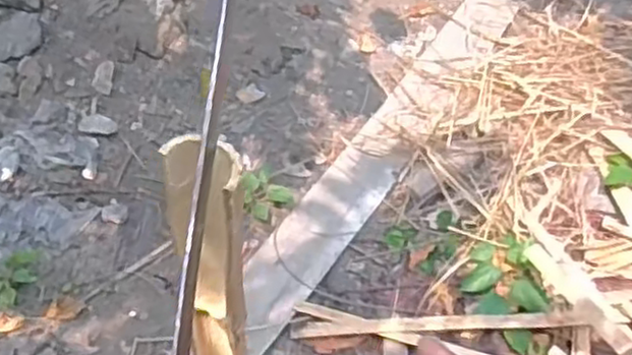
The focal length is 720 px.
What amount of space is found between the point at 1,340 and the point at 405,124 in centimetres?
75.5

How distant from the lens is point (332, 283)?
3.608 feet

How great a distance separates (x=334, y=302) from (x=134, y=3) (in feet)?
2.44

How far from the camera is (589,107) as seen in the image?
4.112 ft

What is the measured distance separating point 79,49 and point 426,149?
68.6cm

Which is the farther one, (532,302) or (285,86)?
(285,86)

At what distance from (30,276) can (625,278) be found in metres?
0.89

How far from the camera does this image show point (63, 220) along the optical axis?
113.4 cm

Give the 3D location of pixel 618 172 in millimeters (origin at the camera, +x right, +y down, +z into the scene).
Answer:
(474, -10, 1185)

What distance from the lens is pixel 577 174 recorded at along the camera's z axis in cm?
121.1

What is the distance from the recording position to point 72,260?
3.573ft

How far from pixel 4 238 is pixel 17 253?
0.147ft

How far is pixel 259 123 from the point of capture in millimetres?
1305

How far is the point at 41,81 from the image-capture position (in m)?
1.30

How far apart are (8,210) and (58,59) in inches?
13.37

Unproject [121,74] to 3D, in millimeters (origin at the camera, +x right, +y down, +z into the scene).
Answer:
(-375, -198, 1336)

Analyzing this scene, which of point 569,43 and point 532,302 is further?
point 569,43

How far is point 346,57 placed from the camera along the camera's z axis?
140.5 centimetres

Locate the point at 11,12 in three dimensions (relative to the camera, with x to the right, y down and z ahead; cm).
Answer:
(-60.8, -32.9, 136.3)

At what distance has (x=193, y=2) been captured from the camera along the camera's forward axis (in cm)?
143.2
